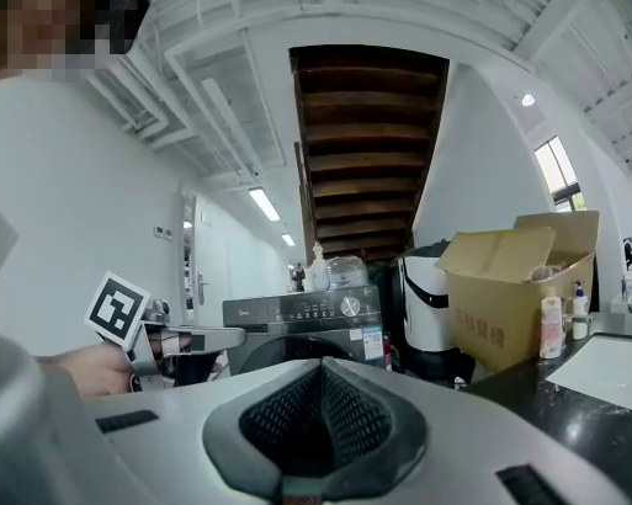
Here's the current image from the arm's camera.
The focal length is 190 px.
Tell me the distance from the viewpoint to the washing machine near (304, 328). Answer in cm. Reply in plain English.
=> Looks like 58.3 cm.
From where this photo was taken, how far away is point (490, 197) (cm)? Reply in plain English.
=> It's about 106.6 cm away.
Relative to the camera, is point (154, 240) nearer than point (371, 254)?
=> Yes.
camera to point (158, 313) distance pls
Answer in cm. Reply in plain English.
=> Maybe 18.1 cm.
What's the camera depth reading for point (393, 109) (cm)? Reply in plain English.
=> Point (393, 109) sits about 131.8 cm away.
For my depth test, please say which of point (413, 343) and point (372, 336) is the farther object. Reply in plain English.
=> Probably point (413, 343).
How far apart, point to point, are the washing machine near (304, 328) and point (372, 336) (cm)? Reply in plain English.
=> I'd say 22.7 cm.
